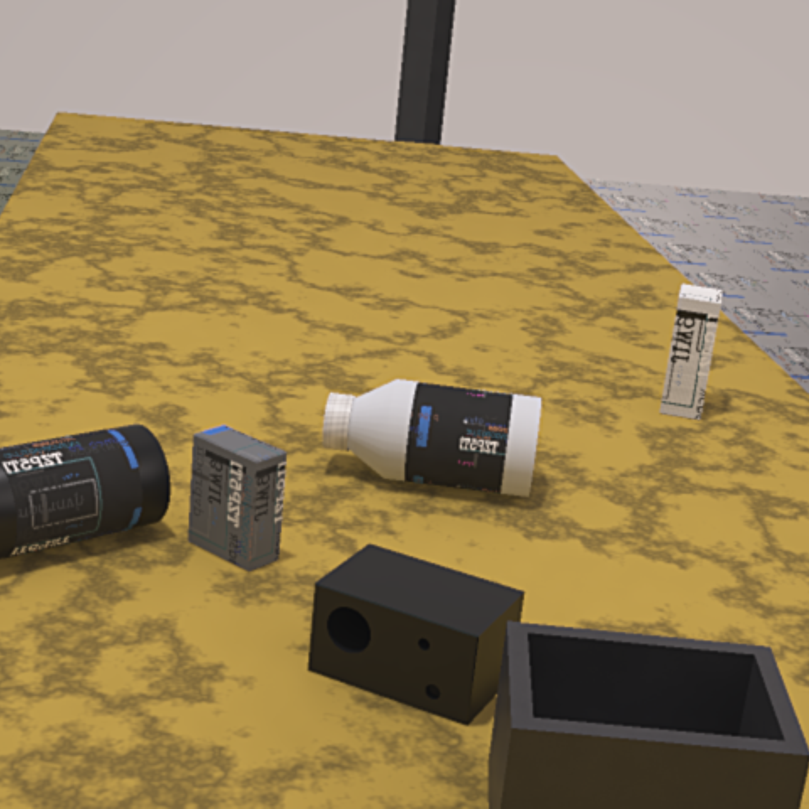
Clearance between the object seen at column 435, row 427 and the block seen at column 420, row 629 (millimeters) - 142 mm
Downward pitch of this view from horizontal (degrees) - 20°
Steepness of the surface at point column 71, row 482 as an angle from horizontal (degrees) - 57°
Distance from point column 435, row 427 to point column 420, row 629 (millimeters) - 206 mm
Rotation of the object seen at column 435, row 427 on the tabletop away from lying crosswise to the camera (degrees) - 6°
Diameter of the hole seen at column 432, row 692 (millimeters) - 7 mm
